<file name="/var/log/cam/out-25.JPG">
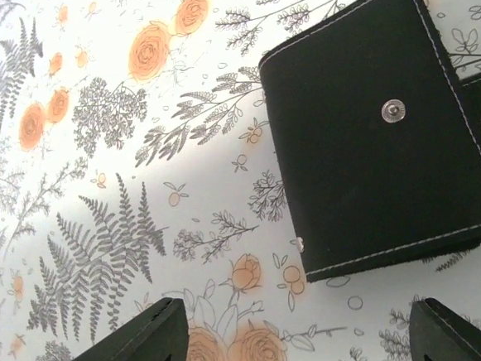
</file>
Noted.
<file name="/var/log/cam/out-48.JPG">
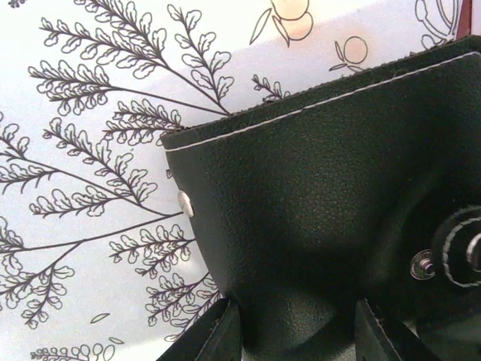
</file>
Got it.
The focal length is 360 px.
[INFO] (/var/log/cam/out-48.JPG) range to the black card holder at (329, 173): 3.1 inches
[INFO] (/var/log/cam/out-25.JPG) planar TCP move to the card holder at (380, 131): right: 1.2 inches; up: 1.3 inches
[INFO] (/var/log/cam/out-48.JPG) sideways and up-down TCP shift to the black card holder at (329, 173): right: 0.2 inches; up: 1.6 inches
